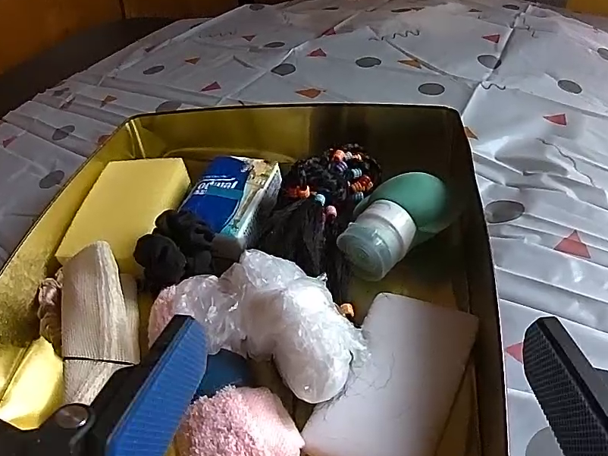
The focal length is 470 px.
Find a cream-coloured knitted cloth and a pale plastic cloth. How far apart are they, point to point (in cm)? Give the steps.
Cream-coloured knitted cloth: at (99, 307), depth ≈ 20.5 cm
Pale plastic cloth: at (263, 307), depth ≈ 19.4 cm
Difference across the image ≈ 9.2 cm
Depth difference = 20.5 - 19.4 = 1.1 cm
Straight-line distance = √(difference across the image² + depth difference²) = √(9.2² + 1.1²) = 9.3 cm
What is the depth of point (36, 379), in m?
0.212
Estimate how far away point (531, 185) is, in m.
0.346
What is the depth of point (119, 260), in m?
0.256
